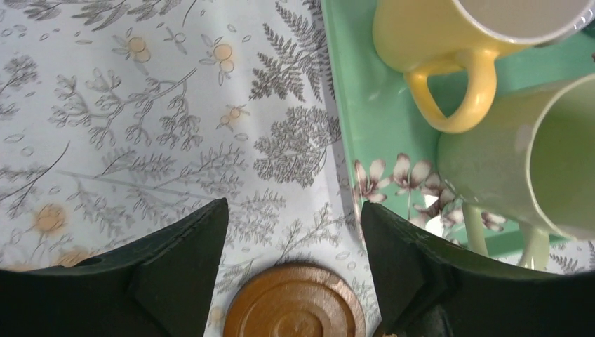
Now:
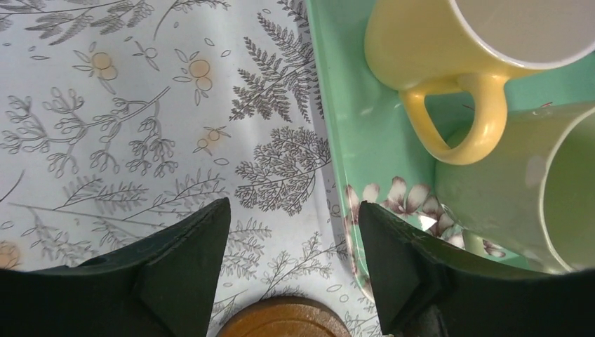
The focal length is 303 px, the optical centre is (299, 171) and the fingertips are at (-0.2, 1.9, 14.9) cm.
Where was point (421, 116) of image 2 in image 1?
[423, 95]
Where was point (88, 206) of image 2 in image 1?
[123, 175]
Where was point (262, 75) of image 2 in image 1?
[278, 59]
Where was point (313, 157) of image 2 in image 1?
[324, 134]
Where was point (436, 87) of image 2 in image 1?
[436, 66]
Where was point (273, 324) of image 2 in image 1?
[287, 286]
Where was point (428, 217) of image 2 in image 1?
[430, 192]
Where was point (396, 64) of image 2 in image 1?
[401, 46]
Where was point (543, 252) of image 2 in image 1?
[532, 213]
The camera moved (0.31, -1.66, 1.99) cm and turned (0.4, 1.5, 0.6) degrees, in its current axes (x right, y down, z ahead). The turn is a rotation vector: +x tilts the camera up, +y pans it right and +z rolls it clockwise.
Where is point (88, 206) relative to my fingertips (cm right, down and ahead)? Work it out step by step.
Same point in image 1: (123, 175)
Lens distortion: small
Without the rotation = (123, 175) rotated by (-0.4, -1.5, -0.6) degrees = (112, 179)
Shift in y = 179 − 206 = -27 px
Pixels from centre = 179 − 171 = 8 px
Depth = (focal length × move down − pixels from centre × move ahead) / shift = (303 × (-1.66) − 8 × 1.99) / (-27) = (-502.98 − 15.92) / (-27) = -518.9 / (-27) = 19.2 cm
Right of the camera ≈ -13.6 cm
Down from the camera ≈ 2.3 cm
From the fingertips = (right, down, depth) − fingertips = (-13.6, 2.3, 19.2) − (-0.2, 1.9, 14.9) = (-13.4, 0.4, 4.3) cm
If I closed now, would that point be between the fingertips? no
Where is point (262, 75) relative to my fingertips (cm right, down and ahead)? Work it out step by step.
Same point in image 1: (278, 59)
Lens distortion: small
Without the rotation = (278, 59) rotated by (-0.4, -1.5, -0.6) degrees = (269, 61)
Shift in y = 61 − 75 = -14 px
Pixels from centre = 61 − 171 = -110 px
Depth = (focal length × move down − pixels from centre × move ahead) / shift = (303 × (-1.66) − (-110) × 1.99) / (-14) = (-502.98 − (-218.9)) / (-14) = -284.08 / (-14) = 20.3 cm
Right of the camera = (x − centre x) × depth / focal length = (262 − 299) × 20.3 / 303 = -2.5 cm
Down from the camera = (y − centre y) × depth / focal length = (75 − 171) × 20.3 / 303 = -6.4 cm
From the fingertips = (right, down, depth) − fingertips = (-2.5, -6.4, 20.3) − (-0.2, 1.9, 14.9) = (-2.3, -8.3, 5.4) cm
If I closed now, would that point be between the fingertips? no
